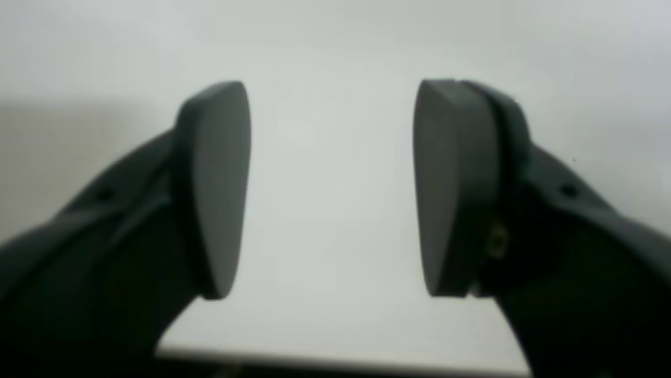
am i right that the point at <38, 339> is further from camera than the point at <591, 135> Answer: No.
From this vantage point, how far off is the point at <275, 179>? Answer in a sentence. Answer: The point at <275, 179> has a depth from the camera of 22.7 cm.
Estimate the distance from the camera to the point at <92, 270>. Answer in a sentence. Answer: Relative to the camera, the point at <92, 270> sits at a depth of 7.2 cm.
